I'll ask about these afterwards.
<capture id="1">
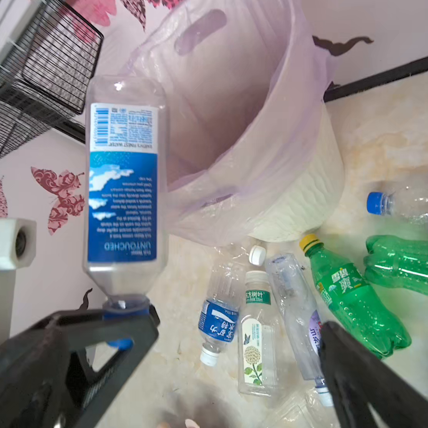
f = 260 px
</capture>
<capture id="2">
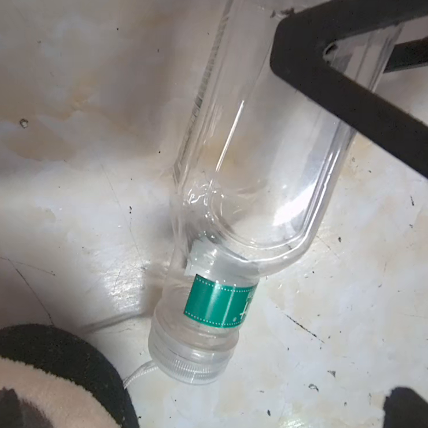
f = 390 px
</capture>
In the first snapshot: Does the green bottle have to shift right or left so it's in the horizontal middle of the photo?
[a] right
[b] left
[b] left

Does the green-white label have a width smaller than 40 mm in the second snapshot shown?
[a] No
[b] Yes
[b] Yes

